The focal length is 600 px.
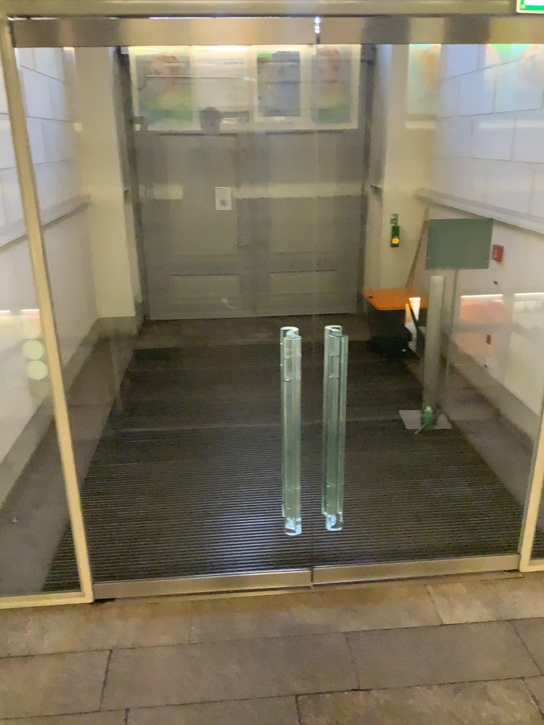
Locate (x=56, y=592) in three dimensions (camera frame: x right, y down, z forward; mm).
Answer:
(-1224, 1357, 3439)

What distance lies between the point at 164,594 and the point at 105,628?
1.22 ft

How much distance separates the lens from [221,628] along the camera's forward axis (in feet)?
10.4

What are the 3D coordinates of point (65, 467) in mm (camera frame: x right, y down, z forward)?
(-1046, 573, 3059)

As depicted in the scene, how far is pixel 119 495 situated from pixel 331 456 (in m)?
1.68

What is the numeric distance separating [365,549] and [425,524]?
0.50 m

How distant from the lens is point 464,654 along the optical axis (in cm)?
300

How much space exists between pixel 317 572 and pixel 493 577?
3.35ft

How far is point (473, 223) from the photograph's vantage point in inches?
190

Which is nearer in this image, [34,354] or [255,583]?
[255,583]

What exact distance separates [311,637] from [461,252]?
3199mm

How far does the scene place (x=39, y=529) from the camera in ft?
13.1

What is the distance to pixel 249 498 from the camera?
172 inches

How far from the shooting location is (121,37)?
2.49 meters

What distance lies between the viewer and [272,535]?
3.94 m

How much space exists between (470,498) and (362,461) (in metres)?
0.88

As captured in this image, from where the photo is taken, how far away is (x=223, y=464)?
4.82 meters

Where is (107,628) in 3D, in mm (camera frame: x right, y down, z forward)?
(-865, 1454, 3189)

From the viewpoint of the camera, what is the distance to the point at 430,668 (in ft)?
9.59
